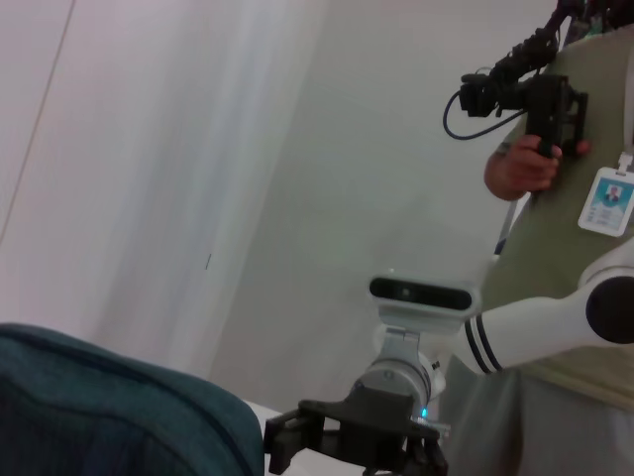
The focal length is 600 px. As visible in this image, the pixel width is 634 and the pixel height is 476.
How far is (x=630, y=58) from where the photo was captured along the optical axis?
909mm

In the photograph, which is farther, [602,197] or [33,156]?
[602,197]

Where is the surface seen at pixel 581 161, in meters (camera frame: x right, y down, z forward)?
(0.408, -0.120, 0.918)

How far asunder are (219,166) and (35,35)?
25.16 inches

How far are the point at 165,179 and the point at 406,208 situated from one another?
2.875 feet

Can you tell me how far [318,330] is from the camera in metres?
1.708

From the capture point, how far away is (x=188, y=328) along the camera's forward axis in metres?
1.388

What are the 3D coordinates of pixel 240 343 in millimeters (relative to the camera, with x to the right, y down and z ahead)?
(-199, 290, 1700)

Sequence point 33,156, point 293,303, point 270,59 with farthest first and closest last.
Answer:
point 293,303 → point 270,59 → point 33,156

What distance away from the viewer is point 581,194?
2.977 ft

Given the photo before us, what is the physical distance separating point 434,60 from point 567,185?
2.944ft

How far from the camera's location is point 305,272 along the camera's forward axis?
5.597ft

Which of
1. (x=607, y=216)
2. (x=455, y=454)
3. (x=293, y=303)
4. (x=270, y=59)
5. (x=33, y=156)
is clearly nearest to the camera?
(x=33, y=156)

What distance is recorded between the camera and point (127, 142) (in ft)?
2.768

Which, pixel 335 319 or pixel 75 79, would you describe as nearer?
pixel 75 79

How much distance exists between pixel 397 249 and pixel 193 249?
2.228ft

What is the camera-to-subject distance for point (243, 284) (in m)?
1.699

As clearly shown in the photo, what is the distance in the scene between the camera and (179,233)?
114.3 centimetres

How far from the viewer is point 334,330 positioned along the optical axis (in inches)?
67.31

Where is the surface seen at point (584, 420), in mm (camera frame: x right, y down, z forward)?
(391, 258, 870)

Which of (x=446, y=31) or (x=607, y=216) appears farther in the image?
(x=446, y=31)

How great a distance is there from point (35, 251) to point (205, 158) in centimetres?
47.4

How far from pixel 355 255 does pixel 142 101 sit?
3.171 ft
